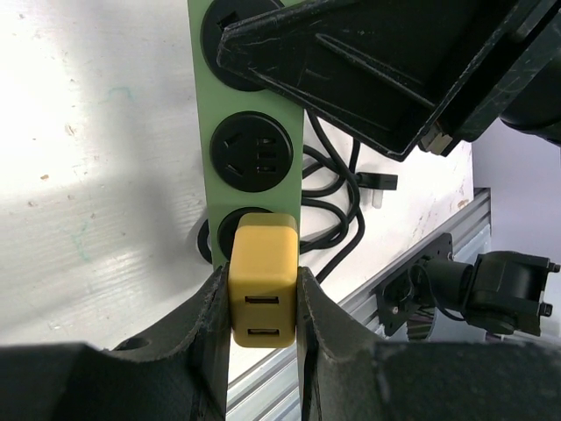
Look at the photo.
How far from the yellow plug at x=262, y=250 is the green socket strip at x=252, y=105?
=> approx 56 mm
Could you tell me how far apart the spot at pixel x=73, y=92 and the spot at pixel x=442, y=246 really are?
=> About 486 mm.
Between the green socket strip at x=252, y=105 and the spot at pixel x=19, y=156, which is at greater depth?
=> That's the spot at pixel x=19, y=156.
